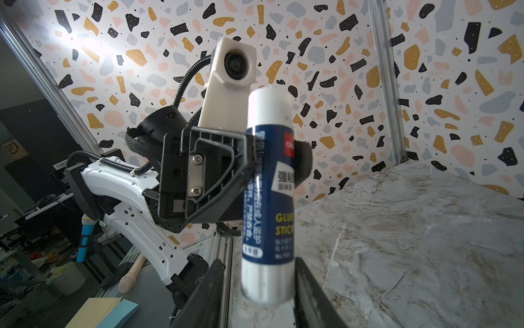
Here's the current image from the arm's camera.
how wide would u say the glue stick at column 268, row 199 is
Tell me briefly.

I'd say 2.3 cm.

